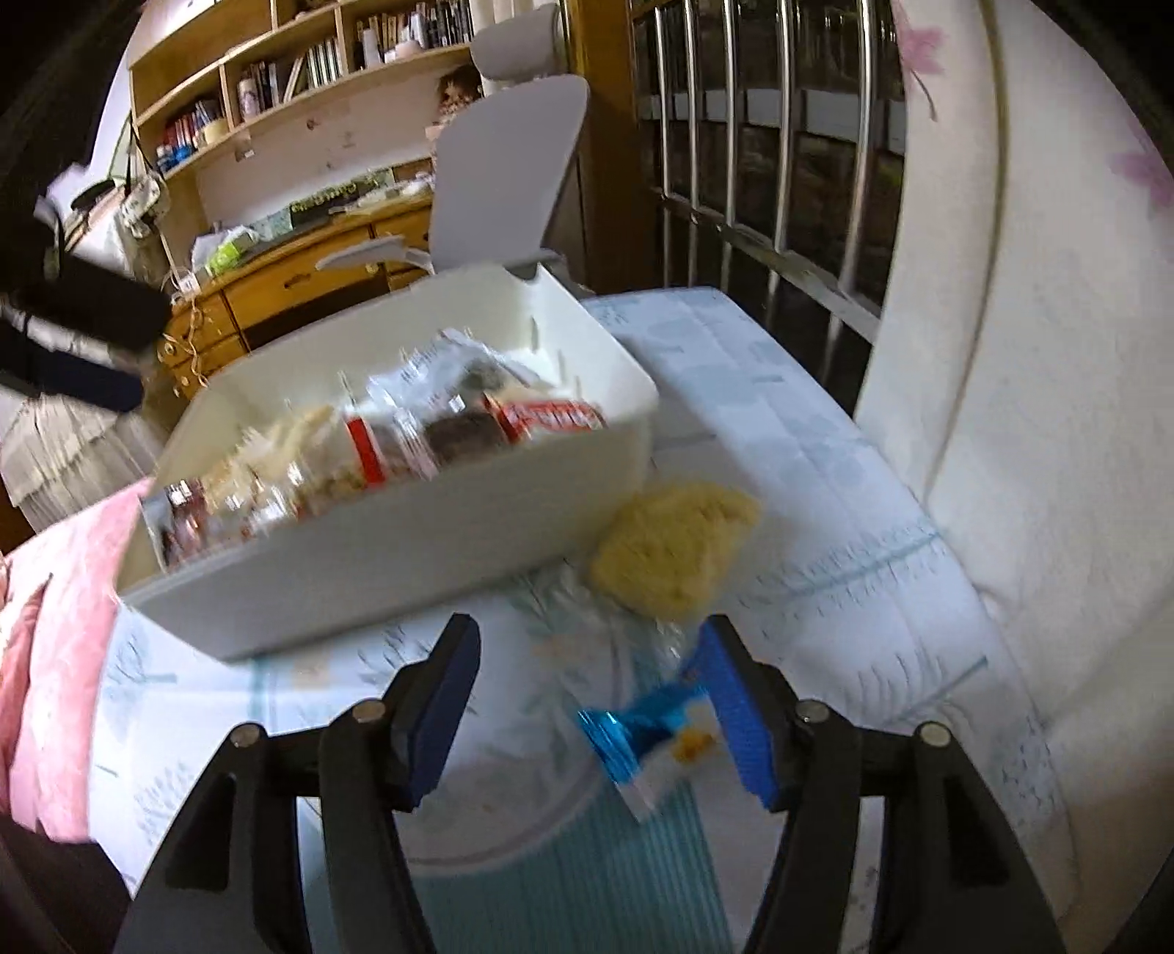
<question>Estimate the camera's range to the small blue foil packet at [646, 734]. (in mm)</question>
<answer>159 millimetres.</answer>
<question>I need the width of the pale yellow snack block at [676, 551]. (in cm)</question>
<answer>6.2 centimetres.</answer>
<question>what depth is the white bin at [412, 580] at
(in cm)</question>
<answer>20.8 centimetres.</answer>
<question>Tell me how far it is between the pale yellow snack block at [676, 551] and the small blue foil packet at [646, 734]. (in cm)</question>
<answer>8.5 centimetres.</answer>
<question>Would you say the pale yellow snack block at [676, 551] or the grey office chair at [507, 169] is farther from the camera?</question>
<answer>The grey office chair.</answer>
